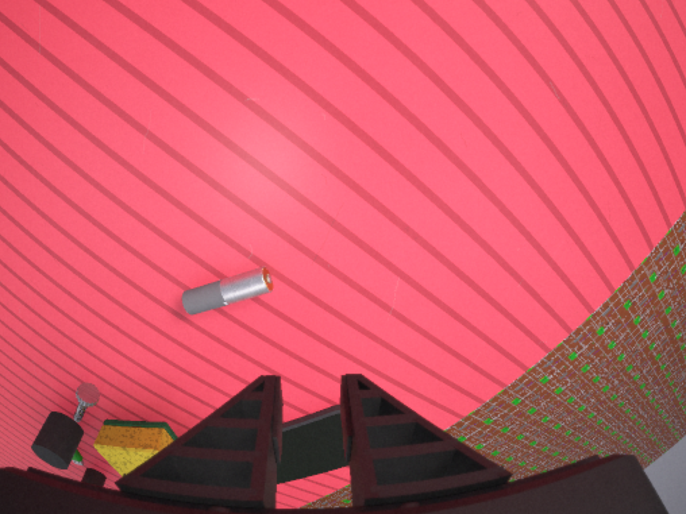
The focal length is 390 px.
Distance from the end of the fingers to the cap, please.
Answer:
The fingertips are 40cm from the cap.
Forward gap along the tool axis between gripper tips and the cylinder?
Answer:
About 8cm, forward only.
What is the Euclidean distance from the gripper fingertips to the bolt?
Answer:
24cm away.
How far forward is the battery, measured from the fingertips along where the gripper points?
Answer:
9cm along the approach axis.
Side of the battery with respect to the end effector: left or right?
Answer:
Left.
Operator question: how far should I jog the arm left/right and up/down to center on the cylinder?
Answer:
23cm to the left and 19cm down to line up with the cylinder.
